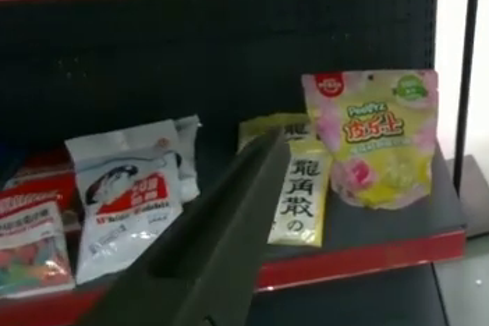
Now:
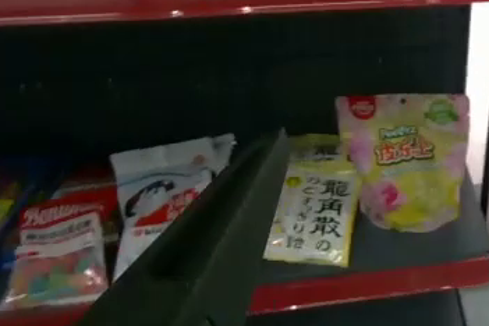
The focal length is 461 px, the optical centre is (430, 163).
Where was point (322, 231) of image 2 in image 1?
[294, 212]
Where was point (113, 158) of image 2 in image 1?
[69, 143]
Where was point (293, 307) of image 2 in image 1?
[269, 288]
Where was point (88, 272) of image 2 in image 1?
[49, 263]
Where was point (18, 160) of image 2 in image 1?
out of view
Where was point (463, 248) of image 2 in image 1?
[436, 223]
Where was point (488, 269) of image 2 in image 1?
[461, 242]
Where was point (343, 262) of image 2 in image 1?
[316, 242]
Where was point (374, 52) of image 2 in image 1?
[340, 27]
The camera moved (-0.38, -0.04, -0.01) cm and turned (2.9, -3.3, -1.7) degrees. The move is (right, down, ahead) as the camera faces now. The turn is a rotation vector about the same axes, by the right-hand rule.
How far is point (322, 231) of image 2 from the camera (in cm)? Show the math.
In image 1: (294, 212)
Lens distortion: small
Without the rotation = (294, 212) rotated by (-2.9, 3.3, 1.7) degrees = (320, 231)
Parallax in x = 320 - 322 = -2 px, too small to triangulate
Depth by eye ≈ 65.0 cm
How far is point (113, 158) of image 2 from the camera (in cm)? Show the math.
In image 1: (69, 143)
Lens distortion: small
Without the rotation = (69, 143) rotated by (-2.9, 3.3, 1.7) degrees = (111, 157)
Parallax in x = 111 - 113 = -2 px, too small to triangulate
Depth by eye ≈ 68.5 cm
